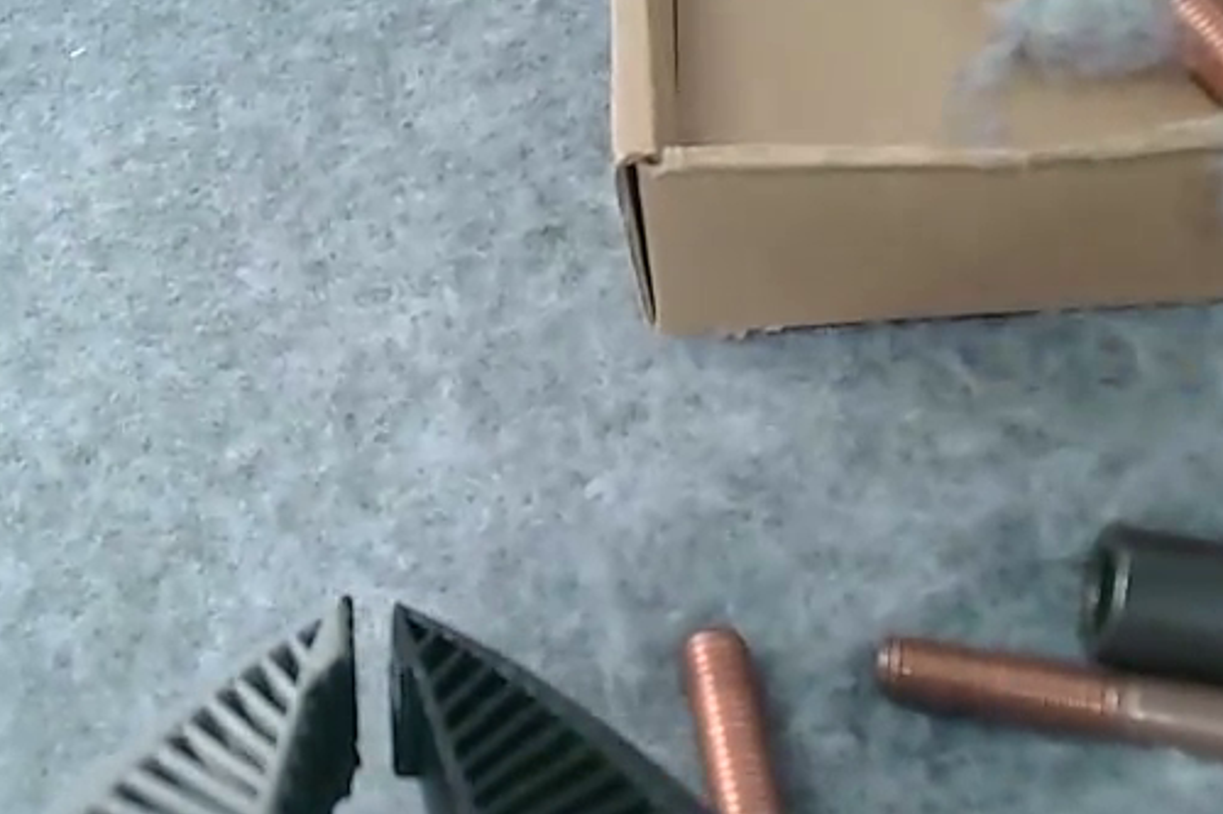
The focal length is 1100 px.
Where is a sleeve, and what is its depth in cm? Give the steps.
Pixel: (1175, 605)
Edges: (1163, 675), (1185, 537)
Span in the image = √((1185 - 1163)² + (675 - 537)²) = 140 px
Real span ≈ 1.8 cm
Depth = focal length · real span / span in the image = 1100 · 1.8 / 140 = 14.1 cm
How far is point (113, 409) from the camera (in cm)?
21.7
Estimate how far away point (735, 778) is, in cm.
14.8
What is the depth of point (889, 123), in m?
0.194
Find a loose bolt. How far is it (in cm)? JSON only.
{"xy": [739, 749], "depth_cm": 15.0}
